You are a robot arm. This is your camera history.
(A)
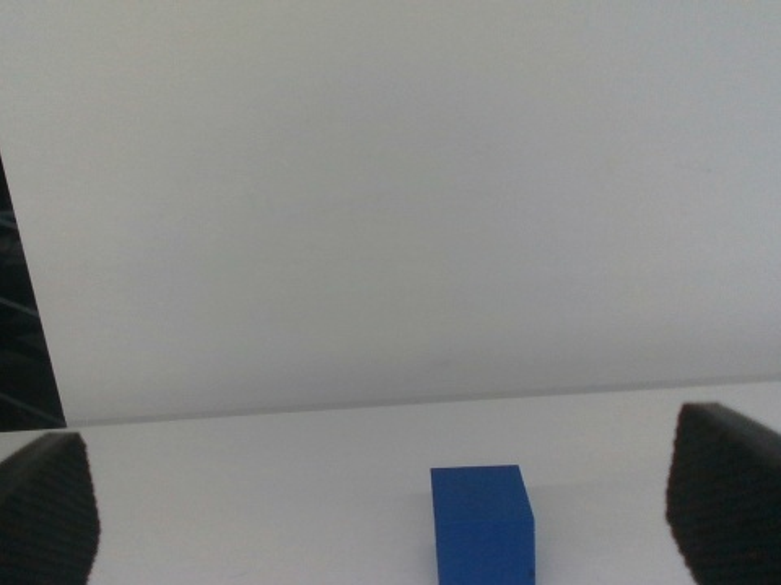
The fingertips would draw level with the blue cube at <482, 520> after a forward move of 7.8 inches.
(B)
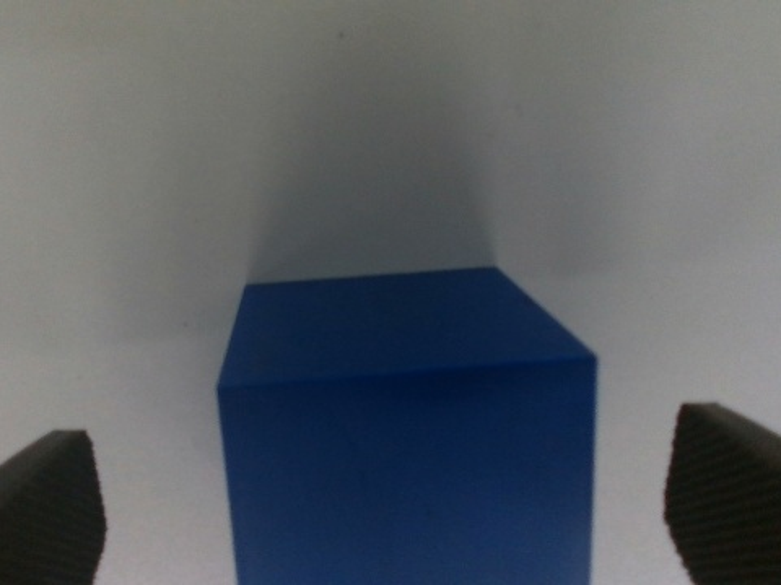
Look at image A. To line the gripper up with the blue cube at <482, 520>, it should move 2.4 inches right and 6.4 inches down.
